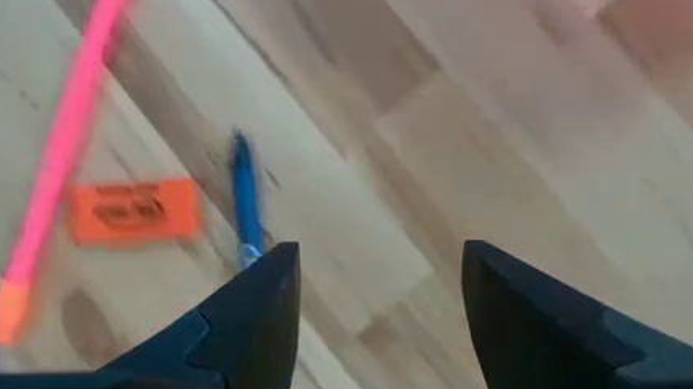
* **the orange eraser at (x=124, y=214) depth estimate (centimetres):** 18
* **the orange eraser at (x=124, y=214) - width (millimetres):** 21
